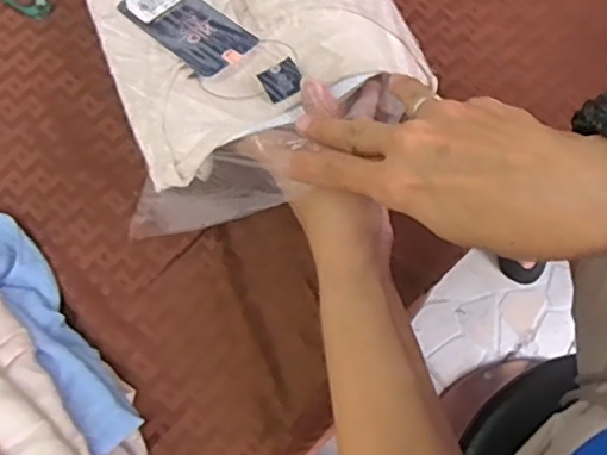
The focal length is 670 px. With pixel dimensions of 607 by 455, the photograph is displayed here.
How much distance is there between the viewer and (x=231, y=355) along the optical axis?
0.48 meters

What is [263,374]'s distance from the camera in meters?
0.47

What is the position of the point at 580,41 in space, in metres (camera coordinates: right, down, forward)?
(0.216, -0.145, 0.495)

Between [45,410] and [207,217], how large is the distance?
0.14 meters

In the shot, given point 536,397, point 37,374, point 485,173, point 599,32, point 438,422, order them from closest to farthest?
point 485,173 → point 438,422 → point 37,374 → point 599,32 → point 536,397

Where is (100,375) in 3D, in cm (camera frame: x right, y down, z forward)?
(-12.8, 9.4, 46.2)

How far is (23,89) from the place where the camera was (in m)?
0.55

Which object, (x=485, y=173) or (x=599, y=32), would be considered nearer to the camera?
(x=485, y=173)

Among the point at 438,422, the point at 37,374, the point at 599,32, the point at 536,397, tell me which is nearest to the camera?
the point at 438,422

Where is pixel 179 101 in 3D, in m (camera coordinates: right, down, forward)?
(-0.078, -0.081, 0.440)

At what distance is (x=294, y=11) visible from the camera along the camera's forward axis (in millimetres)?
463

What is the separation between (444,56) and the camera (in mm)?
504

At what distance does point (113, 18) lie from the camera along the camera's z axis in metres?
0.50

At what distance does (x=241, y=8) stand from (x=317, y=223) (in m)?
0.18

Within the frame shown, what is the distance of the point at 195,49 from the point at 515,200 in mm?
268

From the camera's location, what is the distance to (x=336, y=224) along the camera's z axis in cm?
38.3

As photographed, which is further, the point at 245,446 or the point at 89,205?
the point at 89,205

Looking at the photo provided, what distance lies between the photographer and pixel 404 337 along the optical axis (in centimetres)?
37.8

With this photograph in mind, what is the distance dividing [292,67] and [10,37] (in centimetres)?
26.6

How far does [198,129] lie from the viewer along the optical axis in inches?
16.62

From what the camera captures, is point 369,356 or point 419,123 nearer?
point 419,123

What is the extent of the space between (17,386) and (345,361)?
0.20 metres

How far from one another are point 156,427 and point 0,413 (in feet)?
0.31
